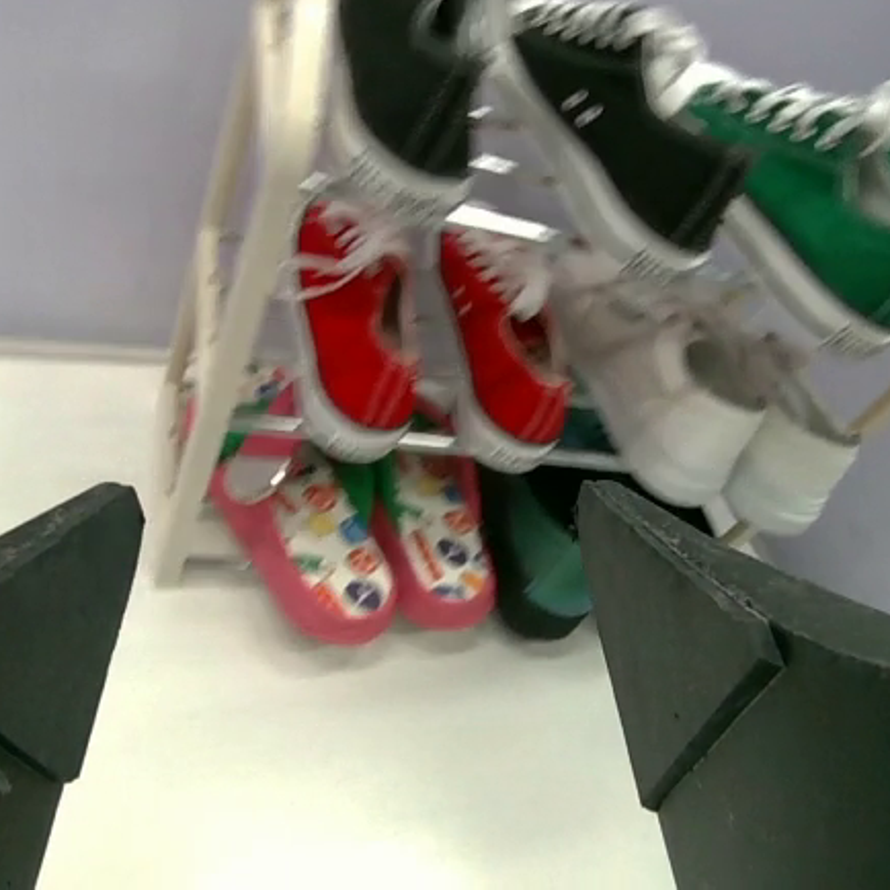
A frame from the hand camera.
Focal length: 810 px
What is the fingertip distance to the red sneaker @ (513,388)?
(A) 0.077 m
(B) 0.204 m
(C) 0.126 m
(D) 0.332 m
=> (D) 0.332 m
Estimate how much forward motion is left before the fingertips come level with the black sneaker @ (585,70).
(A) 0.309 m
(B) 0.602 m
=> (A) 0.309 m
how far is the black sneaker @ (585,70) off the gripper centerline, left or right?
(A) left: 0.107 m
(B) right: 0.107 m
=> (B) right: 0.107 m
